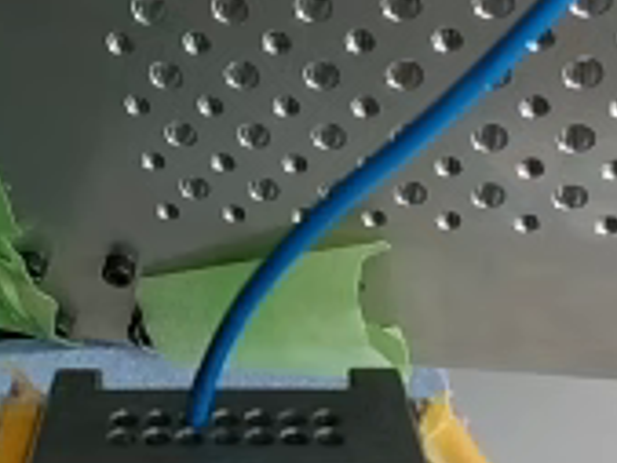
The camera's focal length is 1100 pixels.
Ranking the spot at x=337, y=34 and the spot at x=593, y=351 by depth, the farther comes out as the spot at x=593, y=351.
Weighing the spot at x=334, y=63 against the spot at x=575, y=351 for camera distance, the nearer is the spot at x=334, y=63.
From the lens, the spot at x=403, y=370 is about 35 centimeters away.
